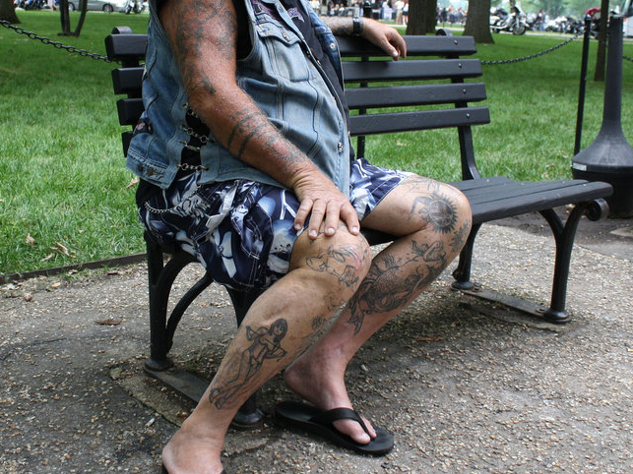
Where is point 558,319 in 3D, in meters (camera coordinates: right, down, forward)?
(1.01, 0.34, 3.70)

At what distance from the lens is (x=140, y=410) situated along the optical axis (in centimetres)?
271

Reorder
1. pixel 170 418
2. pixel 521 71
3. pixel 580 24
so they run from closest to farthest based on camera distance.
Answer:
pixel 170 418 → pixel 521 71 → pixel 580 24

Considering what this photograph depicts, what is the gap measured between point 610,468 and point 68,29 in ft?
63.1

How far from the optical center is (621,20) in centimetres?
567

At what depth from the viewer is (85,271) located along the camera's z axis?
4.04m

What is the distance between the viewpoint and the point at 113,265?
13.7ft

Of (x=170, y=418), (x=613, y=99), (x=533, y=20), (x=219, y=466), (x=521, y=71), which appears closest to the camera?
(x=219, y=466)

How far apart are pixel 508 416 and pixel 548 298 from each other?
4.39ft

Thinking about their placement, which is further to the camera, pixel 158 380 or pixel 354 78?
pixel 354 78

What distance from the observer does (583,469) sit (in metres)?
2.53

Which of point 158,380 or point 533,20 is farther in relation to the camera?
point 533,20

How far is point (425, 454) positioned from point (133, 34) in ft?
5.31

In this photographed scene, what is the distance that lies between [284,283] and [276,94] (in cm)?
60

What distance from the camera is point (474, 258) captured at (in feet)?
15.2

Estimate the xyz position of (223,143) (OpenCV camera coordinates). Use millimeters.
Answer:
(-258, -262, 2372)

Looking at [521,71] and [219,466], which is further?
[521,71]

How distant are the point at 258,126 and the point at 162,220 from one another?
1.59ft

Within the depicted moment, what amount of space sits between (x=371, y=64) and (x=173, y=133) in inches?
48.4

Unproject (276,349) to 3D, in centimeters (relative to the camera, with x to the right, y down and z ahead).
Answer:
(-11, 29, 225)

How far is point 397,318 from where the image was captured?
3.69 m

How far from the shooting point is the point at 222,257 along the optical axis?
7.88 feet

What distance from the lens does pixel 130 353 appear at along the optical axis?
3.16m
